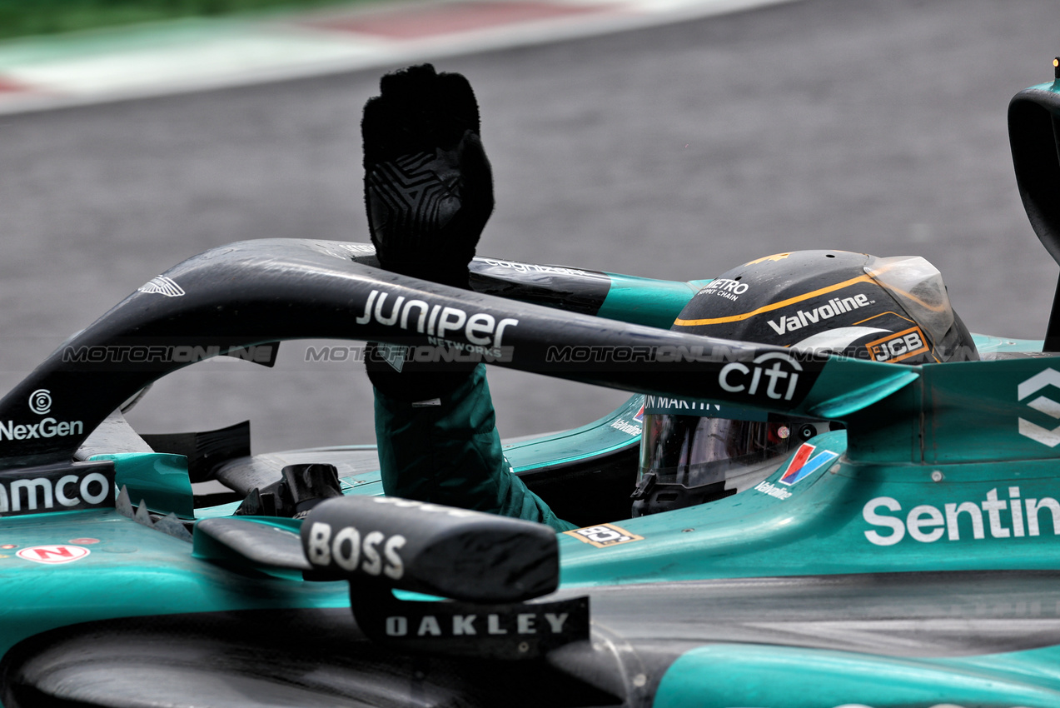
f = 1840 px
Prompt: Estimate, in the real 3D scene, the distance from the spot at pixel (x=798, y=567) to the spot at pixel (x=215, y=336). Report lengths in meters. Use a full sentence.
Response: In the real scene, the spot at pixel (x=798, y=567) and the spot at pixel (x=215, y=336) are separated by 0.49m, point to point.

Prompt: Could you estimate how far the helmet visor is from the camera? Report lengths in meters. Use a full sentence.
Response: The estimated depth of the helmet visor from the camera is 1.66m.

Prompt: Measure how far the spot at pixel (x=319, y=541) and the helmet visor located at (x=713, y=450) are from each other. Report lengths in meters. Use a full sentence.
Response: A straight line from the spot at pixel (x=319, y=541) to the helmet visor located at (x=713, y=450) would be 0.51m long.

